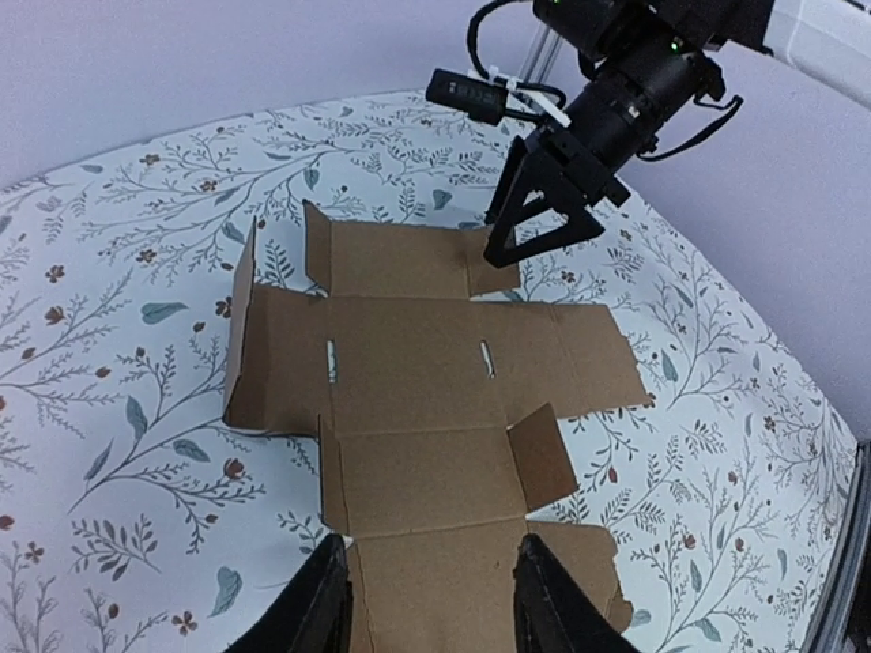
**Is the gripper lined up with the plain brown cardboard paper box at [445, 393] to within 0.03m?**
no

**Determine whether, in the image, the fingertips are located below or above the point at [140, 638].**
Above.

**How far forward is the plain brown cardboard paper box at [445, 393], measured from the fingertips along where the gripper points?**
18.2cm.

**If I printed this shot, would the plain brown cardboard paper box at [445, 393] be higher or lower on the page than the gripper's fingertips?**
Higher.

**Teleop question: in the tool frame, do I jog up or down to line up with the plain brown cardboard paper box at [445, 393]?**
Down.

